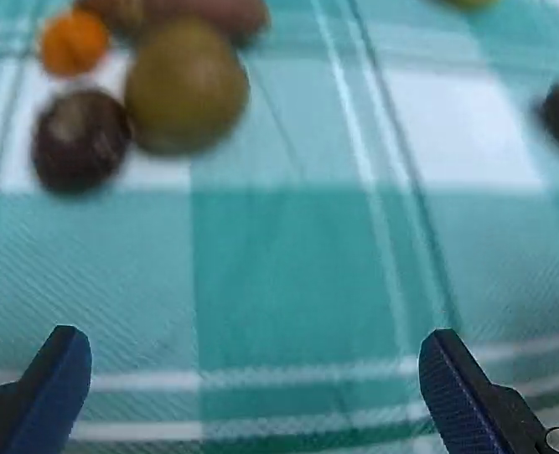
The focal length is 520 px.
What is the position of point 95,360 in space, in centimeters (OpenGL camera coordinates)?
(-5.9, -4.4, -15.5)

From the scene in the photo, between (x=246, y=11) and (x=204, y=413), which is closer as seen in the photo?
(x=204, y=413)

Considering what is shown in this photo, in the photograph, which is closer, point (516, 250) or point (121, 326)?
point (121, 326)

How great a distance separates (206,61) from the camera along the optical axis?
0.176m

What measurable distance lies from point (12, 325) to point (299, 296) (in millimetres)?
100

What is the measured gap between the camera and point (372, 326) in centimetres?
17.8

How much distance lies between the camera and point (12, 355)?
0.493 ft

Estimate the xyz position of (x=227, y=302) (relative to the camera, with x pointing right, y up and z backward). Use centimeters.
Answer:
(-1.7, -2.6, -17.4)

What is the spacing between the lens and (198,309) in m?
0.171

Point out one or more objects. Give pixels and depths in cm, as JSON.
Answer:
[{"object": "dark purple fruit", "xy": [80, 138], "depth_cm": 17.1}, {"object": "teal checked cloth", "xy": [301, 247], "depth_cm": 18.9}, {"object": "green round fruit", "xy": [188, 86], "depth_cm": 17.3}, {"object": "sweet potato", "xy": [173, 0], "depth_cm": 20.7}]

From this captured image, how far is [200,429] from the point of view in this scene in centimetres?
15.1

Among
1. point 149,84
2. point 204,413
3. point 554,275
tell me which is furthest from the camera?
point 554,275

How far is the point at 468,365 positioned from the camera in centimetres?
9.9

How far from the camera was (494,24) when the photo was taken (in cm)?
29.4

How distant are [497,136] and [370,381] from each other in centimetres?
14.3

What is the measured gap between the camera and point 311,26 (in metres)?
0.256

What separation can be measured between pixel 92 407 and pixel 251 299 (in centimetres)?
6.5

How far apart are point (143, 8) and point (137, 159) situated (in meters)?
0.070
